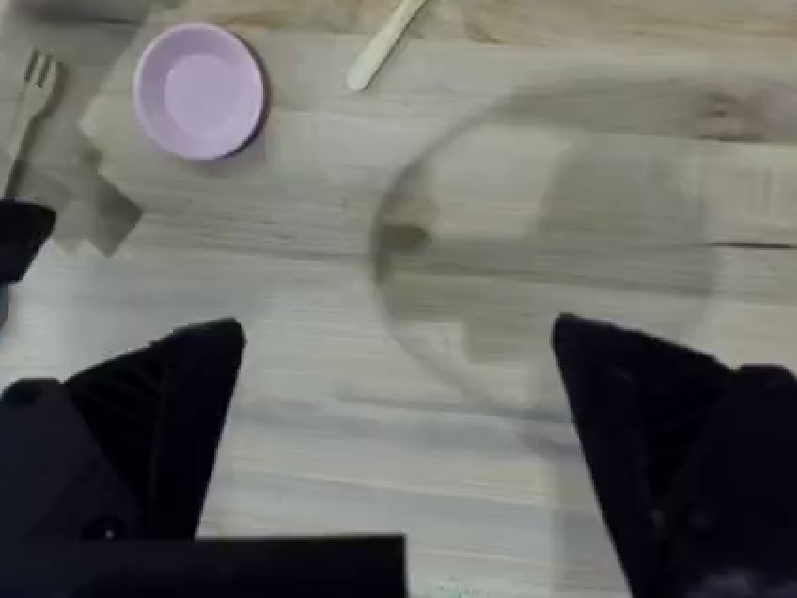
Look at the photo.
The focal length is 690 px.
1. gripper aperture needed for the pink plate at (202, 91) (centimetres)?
7.8 centimetres.
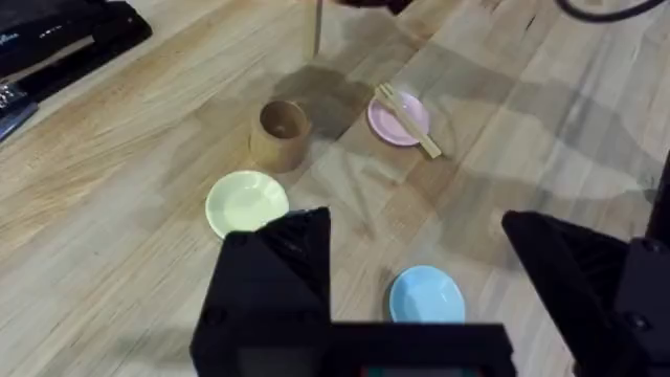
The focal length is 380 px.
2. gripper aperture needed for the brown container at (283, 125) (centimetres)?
5.5 centimetres.
